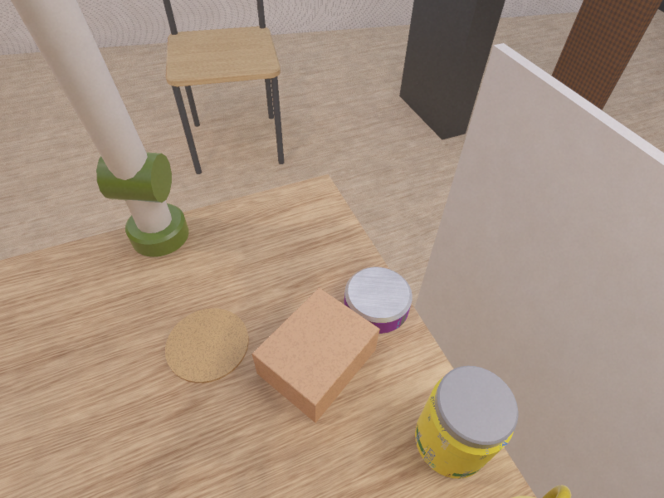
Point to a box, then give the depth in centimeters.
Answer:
[316, 353], 47.4 centimeters

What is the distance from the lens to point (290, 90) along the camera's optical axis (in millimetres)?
2478

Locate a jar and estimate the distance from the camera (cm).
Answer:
(466, 422), 37.4 cm

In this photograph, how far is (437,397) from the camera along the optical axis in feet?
1.28

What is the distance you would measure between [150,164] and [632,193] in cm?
60.6

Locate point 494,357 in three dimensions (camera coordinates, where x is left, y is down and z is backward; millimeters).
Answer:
(-361, 241, -974)

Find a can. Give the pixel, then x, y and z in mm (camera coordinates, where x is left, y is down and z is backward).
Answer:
(379, 297), at (-59, 60, -543)

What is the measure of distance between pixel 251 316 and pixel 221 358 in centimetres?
6.7

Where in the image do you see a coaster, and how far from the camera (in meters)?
(207, 345), 0.530 meters

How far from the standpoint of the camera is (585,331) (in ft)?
2.30

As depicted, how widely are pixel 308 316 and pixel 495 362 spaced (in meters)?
0.64

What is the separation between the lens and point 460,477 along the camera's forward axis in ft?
1.43

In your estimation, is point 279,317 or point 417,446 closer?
point 417,446

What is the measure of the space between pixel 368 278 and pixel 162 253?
29.3 cm

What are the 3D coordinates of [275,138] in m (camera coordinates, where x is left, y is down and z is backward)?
(0.284, -0.554, -2.186)

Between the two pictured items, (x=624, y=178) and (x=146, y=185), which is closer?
(x=146, y=185)

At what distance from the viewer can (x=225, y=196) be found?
6.255 feet

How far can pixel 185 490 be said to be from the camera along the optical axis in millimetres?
432

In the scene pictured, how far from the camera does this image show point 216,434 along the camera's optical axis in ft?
1.53

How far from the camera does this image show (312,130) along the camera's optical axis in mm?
2234

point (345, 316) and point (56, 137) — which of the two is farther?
point (56, 137)
